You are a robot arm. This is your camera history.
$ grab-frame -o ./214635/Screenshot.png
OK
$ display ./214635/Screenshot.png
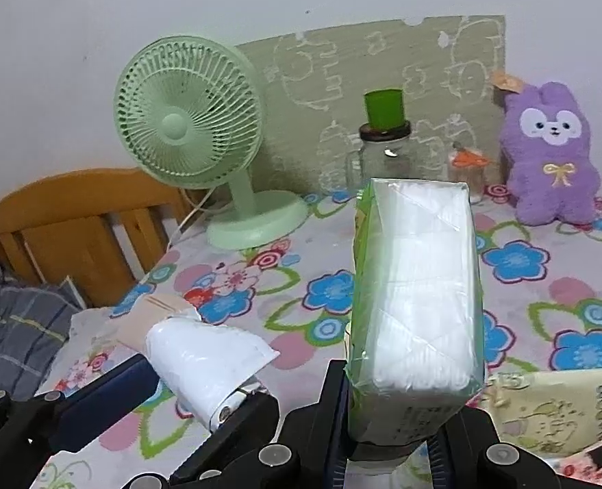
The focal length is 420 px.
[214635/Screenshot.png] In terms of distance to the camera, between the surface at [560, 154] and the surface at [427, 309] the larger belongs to the surface at [560, 154].
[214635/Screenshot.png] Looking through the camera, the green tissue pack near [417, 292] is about 0.07 m away.
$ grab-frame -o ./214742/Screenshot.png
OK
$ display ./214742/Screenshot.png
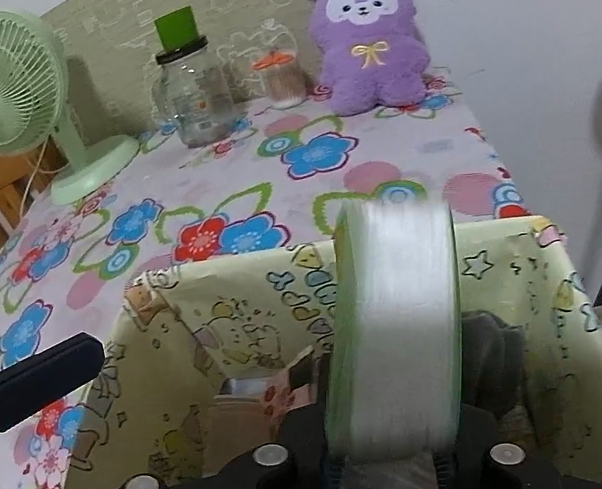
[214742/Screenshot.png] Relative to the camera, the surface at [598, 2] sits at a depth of 0.47 m.
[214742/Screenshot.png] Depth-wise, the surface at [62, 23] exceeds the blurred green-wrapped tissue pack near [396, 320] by 0.50 m.
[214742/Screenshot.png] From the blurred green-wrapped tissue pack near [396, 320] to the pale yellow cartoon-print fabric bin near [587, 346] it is 0.09 m.
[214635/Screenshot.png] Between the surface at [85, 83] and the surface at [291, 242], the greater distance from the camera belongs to the surface at [85, 83].
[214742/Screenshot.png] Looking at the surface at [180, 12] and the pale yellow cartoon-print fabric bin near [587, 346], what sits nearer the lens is the pale yellow cartoon-print fabric bin near [587, 346].
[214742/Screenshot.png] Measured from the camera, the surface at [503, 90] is 0.61 m away.
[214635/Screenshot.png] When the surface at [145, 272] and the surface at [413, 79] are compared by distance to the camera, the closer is the surface at [413, 79].
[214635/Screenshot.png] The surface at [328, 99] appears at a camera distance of 0.67 m.
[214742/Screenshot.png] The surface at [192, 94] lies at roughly 0.52 m from the camera.
